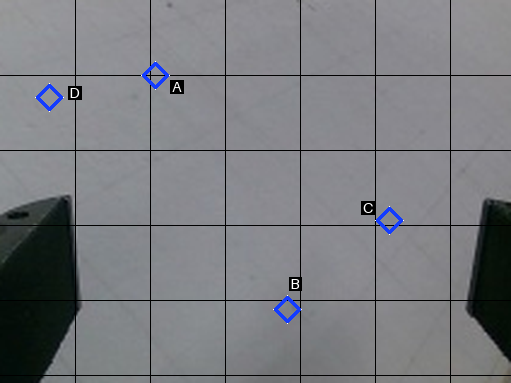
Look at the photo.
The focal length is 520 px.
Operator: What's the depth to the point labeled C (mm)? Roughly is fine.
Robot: Roughly 189 mm from the viewpoint.
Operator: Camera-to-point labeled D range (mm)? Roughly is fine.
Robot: Its depth is about 153 mm.
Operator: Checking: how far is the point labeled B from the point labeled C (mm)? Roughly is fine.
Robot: roughly 61 mm
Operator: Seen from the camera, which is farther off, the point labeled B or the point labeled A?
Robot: The point labeled A lies farther out.
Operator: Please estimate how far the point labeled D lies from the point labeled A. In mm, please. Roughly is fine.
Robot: It comes to 39 mm.
